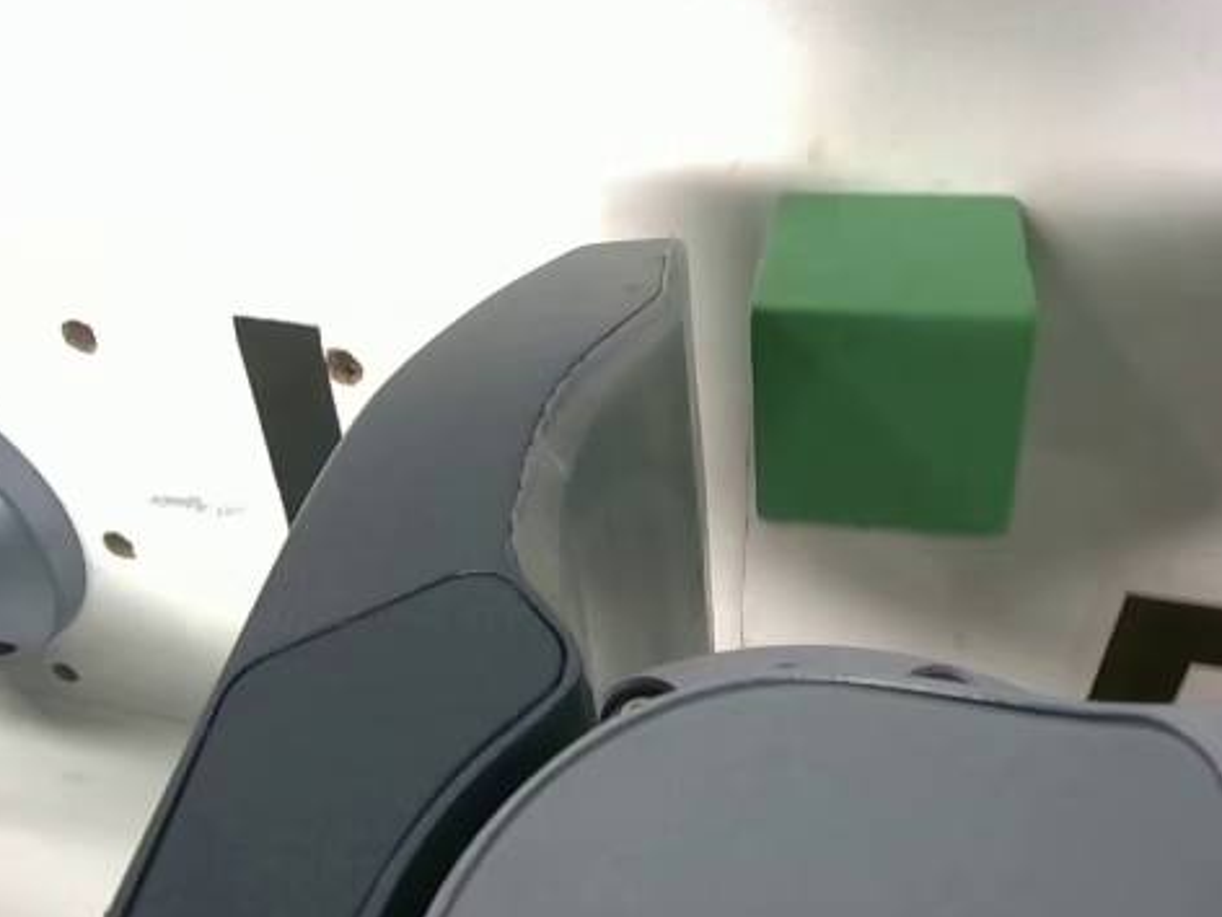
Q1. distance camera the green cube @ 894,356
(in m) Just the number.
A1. 0.136

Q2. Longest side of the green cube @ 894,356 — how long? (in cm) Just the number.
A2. 5.5

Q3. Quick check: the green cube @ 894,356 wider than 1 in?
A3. yes

